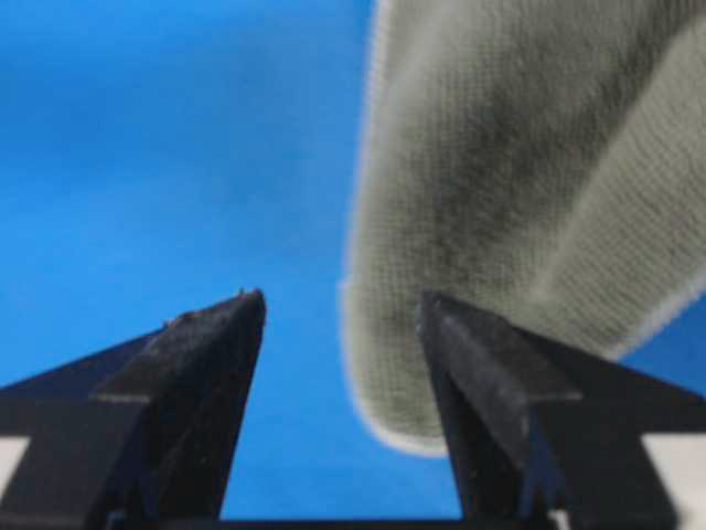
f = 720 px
### Is the spot at pixel (488, 483) located more distant from the camera compared to the spot at pixel (325, 184)? (yes/no)
No.

### Depth reading at the spot at pixel (226, 258) (inches)? Just the number.
8.6

### what is distance of the spot at pixel (125, 318) to the camera
(in inches) Just the number.
9.0

### What's the camera depth reading for the spot at pixel (495, 416) (inches)? Just the number.
3.9

### The spot at pixel (226, 258) and the spot at pixel (495, 416): distance (inches)? Just the number.
5.3

### Now find how far the spot at pixel (488, 483) is from the spot at pixel (413, 179). (in inches) Just the number.
3.9

### How far into the scene is the spot at pixel (413, 179), counting from the camera (inches)? Just the number.
7.7

### Give the 3D distance separating the spot at pixel (125, 318) and the spot at pixel (325, 184). (in inches) Just the number.
3.1

